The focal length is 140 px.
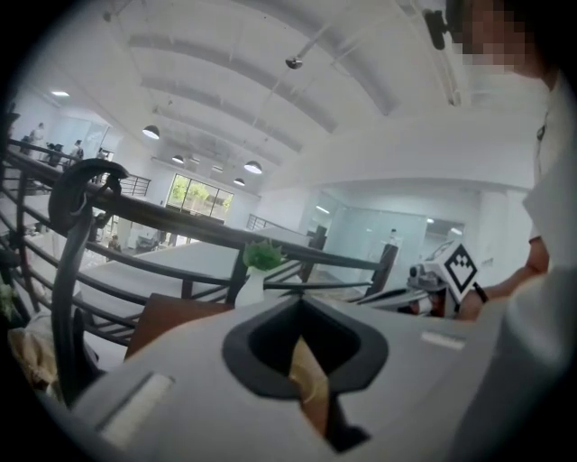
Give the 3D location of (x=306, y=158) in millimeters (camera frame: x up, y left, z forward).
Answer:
(2103, -287, 3793)

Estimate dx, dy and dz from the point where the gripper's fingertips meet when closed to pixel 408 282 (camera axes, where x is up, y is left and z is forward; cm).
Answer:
(-4.5, -19.7, 8.7)

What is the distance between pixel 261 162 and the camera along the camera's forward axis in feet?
18.20

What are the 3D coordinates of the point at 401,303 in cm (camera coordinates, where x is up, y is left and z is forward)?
(-10.3, -14.4, 14.6)

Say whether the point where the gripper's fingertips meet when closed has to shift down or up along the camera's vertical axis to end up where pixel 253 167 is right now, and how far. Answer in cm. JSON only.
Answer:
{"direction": "up", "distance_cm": 176.4}

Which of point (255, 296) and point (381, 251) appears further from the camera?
point (381, 251)

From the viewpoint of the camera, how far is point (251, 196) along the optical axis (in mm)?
6739

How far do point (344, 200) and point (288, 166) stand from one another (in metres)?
2.38

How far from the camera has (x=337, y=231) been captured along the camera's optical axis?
4649 mm

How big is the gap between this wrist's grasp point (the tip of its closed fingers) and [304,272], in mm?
2755

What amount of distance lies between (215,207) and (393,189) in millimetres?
7380

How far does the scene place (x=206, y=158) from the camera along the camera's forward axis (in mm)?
5015

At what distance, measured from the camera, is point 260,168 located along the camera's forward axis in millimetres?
3627

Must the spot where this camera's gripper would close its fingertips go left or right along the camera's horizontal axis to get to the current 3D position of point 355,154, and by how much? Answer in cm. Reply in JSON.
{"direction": "right", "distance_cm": 109.8}

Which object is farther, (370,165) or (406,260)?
(406,260)

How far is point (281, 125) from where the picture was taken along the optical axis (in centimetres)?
338.7

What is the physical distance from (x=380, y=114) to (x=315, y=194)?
2.44m

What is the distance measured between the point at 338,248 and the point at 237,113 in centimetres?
524.8

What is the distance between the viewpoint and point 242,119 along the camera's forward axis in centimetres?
318.6

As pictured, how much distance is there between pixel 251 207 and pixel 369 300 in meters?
7.13

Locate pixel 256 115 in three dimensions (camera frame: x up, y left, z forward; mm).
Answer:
(3242, 1146, 3169)

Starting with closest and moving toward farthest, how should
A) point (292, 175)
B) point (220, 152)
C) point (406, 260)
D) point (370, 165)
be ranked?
point (370, 165), point (406, 260), point (292, 175), point (220, 152)

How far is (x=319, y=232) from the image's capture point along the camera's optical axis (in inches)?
105.16

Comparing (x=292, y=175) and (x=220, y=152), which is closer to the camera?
(x=292, y=175)

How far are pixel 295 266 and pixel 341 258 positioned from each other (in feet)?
5.86

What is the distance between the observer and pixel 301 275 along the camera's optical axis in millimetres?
2736

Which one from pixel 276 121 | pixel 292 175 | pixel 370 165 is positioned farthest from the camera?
pixel 292 175
